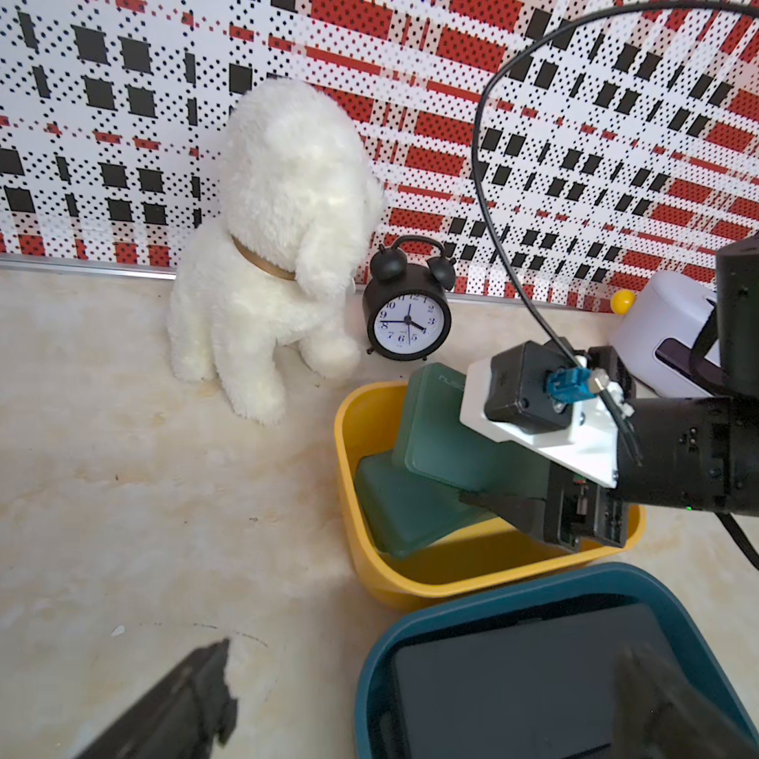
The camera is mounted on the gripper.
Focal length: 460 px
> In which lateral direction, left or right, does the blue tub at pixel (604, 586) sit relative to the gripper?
right
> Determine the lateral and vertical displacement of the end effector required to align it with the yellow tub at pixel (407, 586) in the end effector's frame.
left by 0.006m; down by 0.125m
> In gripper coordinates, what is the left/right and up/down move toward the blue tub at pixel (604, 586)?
right by 0.134m; down by 0.169m
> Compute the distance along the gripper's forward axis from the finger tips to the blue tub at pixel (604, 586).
0.180m
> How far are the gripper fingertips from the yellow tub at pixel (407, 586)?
0.186m
